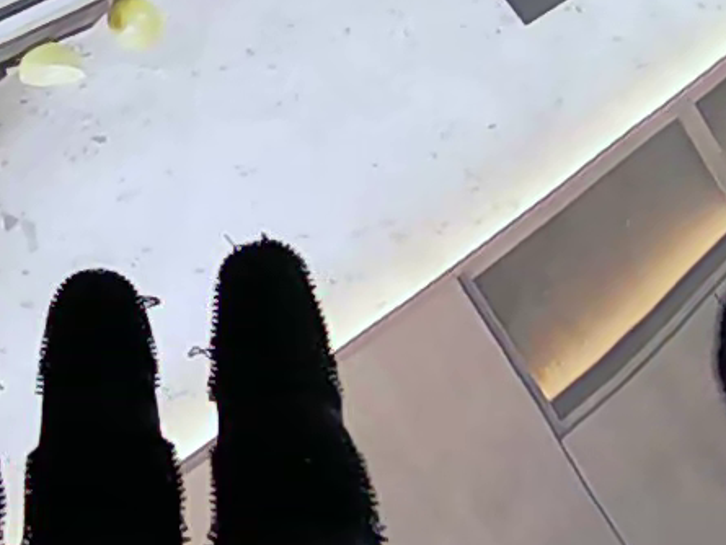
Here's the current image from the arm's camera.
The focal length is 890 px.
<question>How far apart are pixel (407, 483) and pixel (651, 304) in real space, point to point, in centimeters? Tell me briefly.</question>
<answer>The Euclidean distance from pixel (407, 483) to pixel (651, 304) measures 27.7 centimeters.</answer>
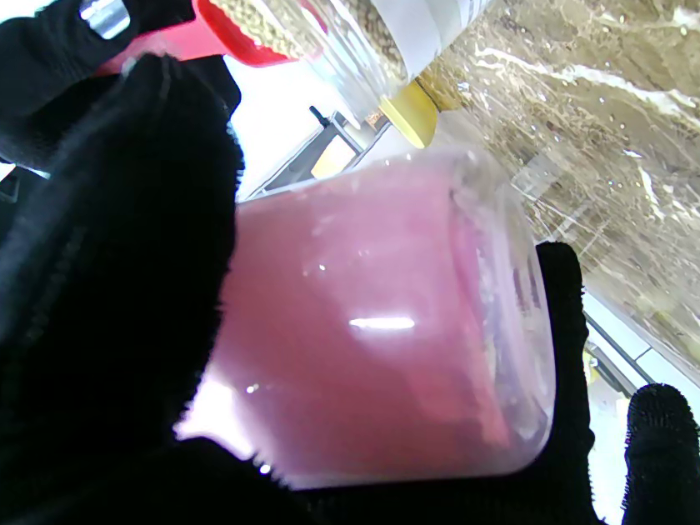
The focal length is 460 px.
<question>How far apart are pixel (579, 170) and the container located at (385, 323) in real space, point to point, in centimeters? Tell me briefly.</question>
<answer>The Euclidean distance from pixel (579, 170) to the container located at (385, 323) measures 25.4 centimeters.</answer>
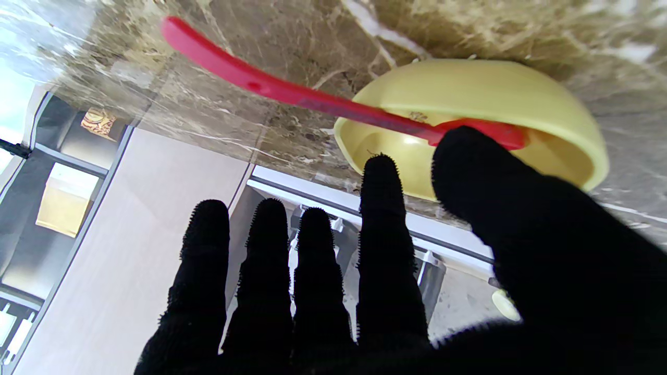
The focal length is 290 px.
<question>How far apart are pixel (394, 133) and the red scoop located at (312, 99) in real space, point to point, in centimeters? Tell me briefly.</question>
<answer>The Euclidean distance from pixel (394, 133) to the red scoop located at (312, 99) measures 7.4 centimeters.</answer>
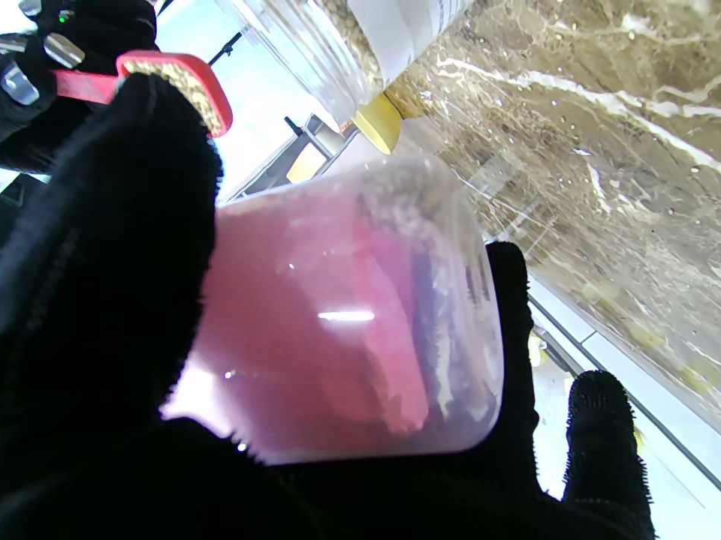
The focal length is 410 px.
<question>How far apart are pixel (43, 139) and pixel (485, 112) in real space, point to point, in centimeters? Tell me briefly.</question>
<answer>The Euclidean distance from pixel (43, 139) to pixel (485, 112) measures 25.5 centimeters.</answer>
